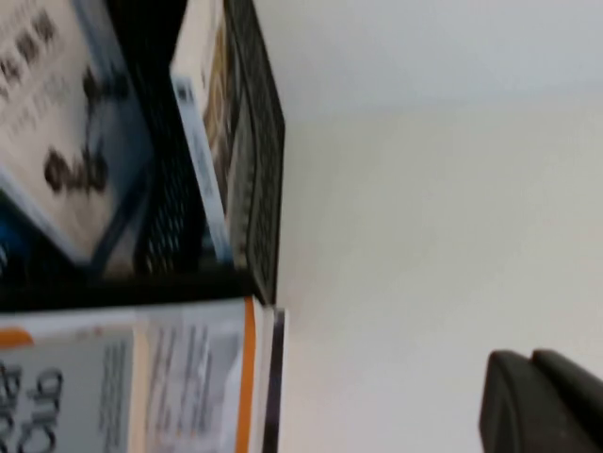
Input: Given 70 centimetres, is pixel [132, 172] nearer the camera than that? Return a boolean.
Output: True
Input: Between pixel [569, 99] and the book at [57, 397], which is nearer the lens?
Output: book at [57, 397]
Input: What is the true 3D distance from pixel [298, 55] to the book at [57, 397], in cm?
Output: 37.6
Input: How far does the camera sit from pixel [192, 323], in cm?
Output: 39.8
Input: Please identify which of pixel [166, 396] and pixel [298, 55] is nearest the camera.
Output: pixel [166, 396]
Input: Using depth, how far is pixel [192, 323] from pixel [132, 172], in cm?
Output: 21.5
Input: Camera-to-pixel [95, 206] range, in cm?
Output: 49.2
